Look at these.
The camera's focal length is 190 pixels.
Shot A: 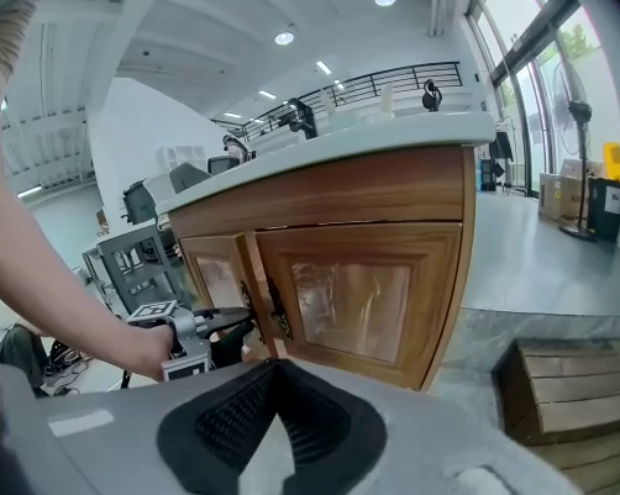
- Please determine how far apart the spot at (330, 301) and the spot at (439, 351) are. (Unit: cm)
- 18.0 centimetres
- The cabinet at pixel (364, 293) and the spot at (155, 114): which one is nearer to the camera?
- Looks like the cabinet at pixel (364, 293).
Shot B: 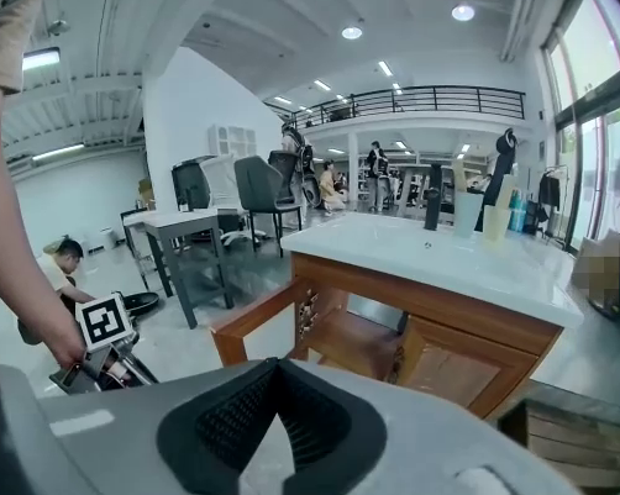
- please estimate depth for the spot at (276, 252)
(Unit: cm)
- I'd say 173.2 centimetres.
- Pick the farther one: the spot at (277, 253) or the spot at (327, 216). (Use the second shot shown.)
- Probably the spot at (327, 216).
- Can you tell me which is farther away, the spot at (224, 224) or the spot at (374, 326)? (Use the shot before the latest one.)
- It's the spot at (224, 224).
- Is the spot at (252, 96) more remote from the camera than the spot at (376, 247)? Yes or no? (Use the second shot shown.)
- yes
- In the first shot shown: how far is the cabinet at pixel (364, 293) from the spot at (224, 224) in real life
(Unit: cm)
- Approximately 26.2 centimetres.
